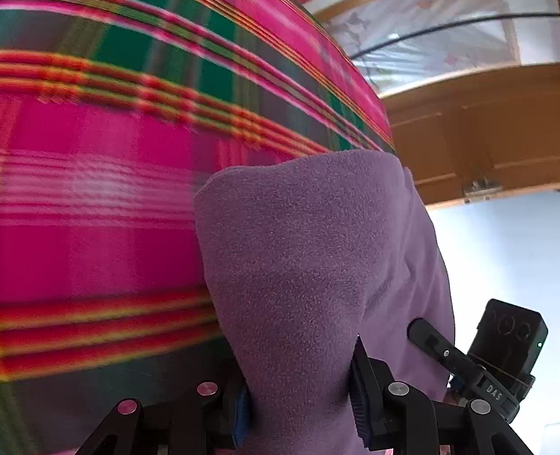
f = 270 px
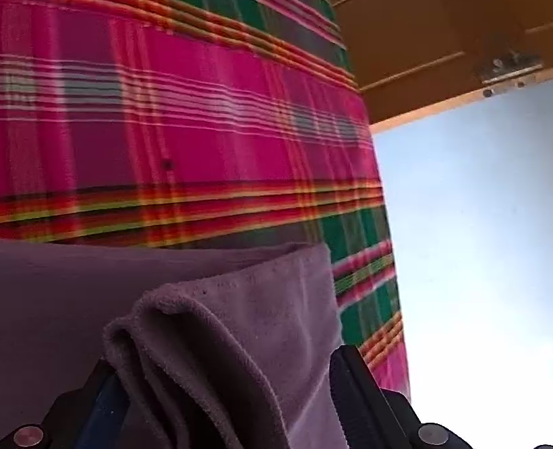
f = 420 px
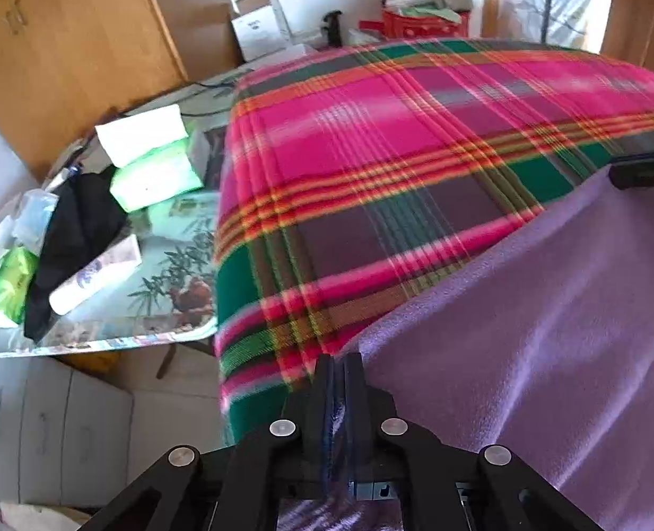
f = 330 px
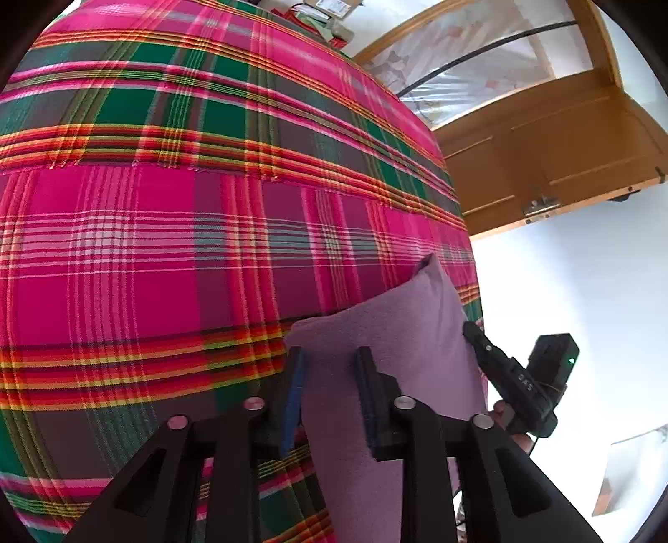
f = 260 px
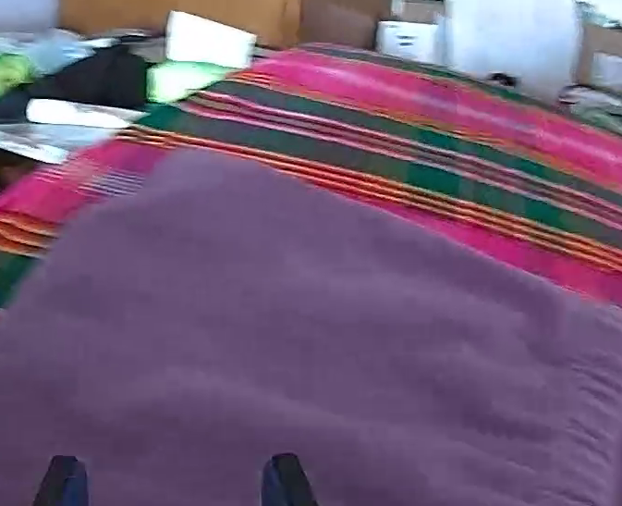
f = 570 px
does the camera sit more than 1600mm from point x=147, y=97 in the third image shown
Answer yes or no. no
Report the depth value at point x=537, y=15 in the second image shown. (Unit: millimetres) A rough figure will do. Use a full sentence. The depth of point x=537, y=15 in the second image shown is 873mm.
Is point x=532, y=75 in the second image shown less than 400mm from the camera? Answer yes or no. no
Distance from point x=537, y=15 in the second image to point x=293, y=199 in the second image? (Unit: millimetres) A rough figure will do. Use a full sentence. The straight-line distance between point x=293, y=199 in the second image and point x=537, y=15 in the second image is 1068mm.
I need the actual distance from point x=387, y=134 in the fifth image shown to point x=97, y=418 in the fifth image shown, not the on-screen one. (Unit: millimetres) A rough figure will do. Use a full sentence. The estimated distance from point x=97, y=418 in the fifth image shown to point x=387, y=134 in the fifth image shown is 330mm.
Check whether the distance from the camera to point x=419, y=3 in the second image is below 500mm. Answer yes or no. no
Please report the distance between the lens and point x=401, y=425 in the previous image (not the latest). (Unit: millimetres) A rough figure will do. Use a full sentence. Point x=401, y=425 in the previous image (not the latest) is at a depth of 75mm.
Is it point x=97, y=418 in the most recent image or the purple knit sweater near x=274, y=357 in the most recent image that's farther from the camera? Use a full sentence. Of point x=97, y=418 in the most recent image and the purple knit sweater near x=274, y=357 in the most recent image, the one farther from the camera is the purple knit sweater near x=274, y=357 in the most recent image.
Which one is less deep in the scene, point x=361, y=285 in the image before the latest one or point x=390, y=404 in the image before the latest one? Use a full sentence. In the comparison between point x=361, y=285 in the image before the latest one and point x=390, y=404 in the image before the latest one, the closer to the camera is point x=390, y=404 in the image before the latest one.
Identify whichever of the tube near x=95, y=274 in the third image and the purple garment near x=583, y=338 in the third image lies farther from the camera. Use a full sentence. Ranking the tube near x=95, y=274 in the third image and the purple garment near x=583, y=338 in the third image by depth, the farther comes out as the tube.
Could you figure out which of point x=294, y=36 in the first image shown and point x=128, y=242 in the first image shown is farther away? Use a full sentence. Comparing how far point x=294, y=36 in the first image shown and point x=128, y=242 in the first image shown are from the camera, the farther is point x=294, y=36 in the first image shown.
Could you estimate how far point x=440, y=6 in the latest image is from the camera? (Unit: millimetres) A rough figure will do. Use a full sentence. Measured from the camera, point x=440, y=6 in the latest image is 1454mm away.
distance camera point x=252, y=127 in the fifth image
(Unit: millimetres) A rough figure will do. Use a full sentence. From where the picture was taken, point x=252, y=127 in the fifth image is about 403mm away.
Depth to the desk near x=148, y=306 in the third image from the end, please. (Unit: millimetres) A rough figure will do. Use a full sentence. The desk near x=148, y=306 in the third image from the end sits 323mm from the camera.
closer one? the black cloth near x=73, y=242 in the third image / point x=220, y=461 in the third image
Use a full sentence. From the camera's viewpoint, the closer of the black cloth near x=73, y=242 in the third image and point x=220, y=461 in the third image is point x=220, y=461 in the third image.
